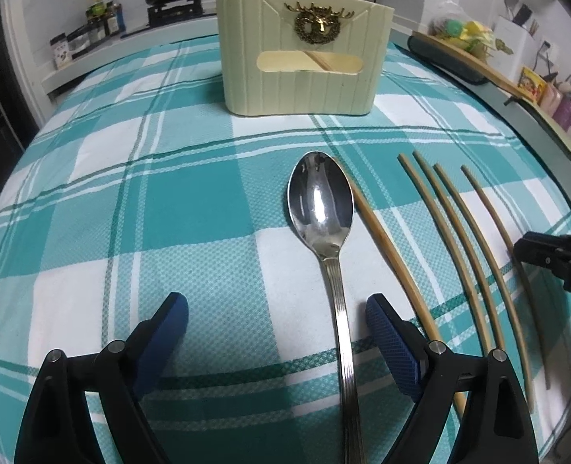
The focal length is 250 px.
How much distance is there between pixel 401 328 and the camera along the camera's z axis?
0.083 meters

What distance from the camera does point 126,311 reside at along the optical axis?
0.357ft

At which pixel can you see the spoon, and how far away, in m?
[322,220], 0.139 m

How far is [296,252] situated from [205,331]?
6.4 centimetres

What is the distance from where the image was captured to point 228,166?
17.3 centimetres

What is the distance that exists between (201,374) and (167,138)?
0.192m

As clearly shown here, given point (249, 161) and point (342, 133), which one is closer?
point (249, 161)

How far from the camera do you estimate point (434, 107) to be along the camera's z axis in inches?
10.55

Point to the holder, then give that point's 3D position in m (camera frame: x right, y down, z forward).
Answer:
(302, 51), at (0.016, -0.151, 0.165)

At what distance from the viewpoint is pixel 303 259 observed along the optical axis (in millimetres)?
134

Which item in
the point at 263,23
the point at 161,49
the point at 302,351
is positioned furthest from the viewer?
the point at 161,49

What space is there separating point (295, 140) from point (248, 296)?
0.133 m

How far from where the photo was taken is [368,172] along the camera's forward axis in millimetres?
177

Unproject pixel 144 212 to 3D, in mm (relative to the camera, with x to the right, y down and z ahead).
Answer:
(-95, -13, 146)

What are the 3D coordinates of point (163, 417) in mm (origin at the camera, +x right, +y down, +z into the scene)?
(-57, 89, 81)

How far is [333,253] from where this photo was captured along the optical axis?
0.133 metres

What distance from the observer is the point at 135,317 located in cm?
10.8

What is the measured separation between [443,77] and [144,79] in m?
0.615

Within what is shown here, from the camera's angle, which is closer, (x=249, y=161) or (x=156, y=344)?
(x=156, y=344)
